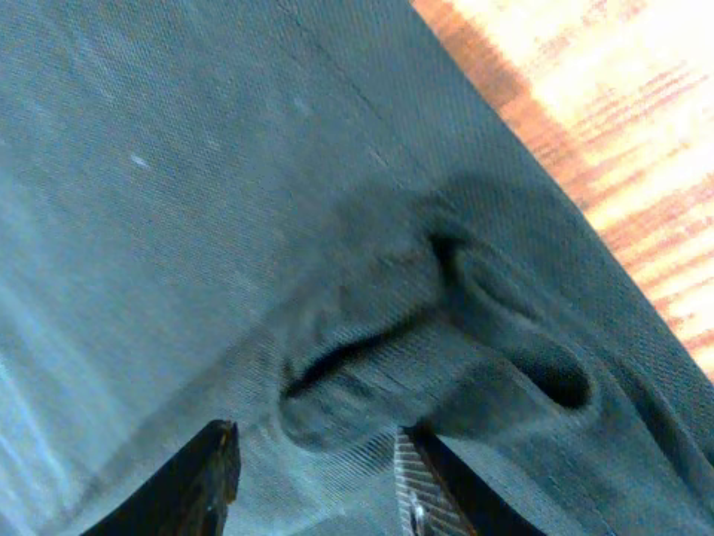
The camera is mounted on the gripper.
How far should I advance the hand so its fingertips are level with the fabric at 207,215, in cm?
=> ~3.2 centimeters.
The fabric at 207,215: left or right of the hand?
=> Left.
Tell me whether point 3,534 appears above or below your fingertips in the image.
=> Below.
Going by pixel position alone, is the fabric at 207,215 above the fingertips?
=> Yes.
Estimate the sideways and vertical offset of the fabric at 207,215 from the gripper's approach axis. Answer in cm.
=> 2.5 centimeters left, 3.6 centimeters up.
